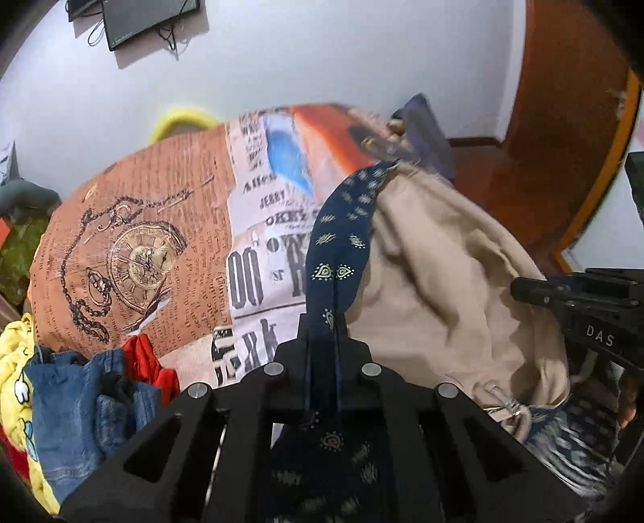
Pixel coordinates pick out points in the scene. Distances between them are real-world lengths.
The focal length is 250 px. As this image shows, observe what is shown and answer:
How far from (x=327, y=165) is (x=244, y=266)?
173 mm

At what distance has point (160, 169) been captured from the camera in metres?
0.33

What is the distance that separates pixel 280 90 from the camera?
906mm

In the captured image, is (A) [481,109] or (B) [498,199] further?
(A) [481,109]

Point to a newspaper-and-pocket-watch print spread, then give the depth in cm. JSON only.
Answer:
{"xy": [141, 225], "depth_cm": 28.7}

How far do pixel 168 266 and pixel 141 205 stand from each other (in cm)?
12.1

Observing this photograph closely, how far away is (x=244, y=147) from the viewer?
34.9cm

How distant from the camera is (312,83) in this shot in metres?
0.92

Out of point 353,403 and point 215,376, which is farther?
point 215,376

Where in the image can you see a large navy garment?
(342, 241)

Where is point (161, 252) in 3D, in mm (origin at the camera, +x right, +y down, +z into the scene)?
(-219, -9, 285)

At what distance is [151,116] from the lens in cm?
75.0

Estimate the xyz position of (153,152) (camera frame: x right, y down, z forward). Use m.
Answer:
(-0.310, -0.196, 0.343)

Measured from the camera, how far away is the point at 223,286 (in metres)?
0.22

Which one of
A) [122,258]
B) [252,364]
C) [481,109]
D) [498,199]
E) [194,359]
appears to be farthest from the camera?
[481,109]

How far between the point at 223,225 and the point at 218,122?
3.049 ft

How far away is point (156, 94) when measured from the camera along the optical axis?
2.264 ft

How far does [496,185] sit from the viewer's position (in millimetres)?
1164

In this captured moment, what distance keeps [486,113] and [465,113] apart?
24.6cm
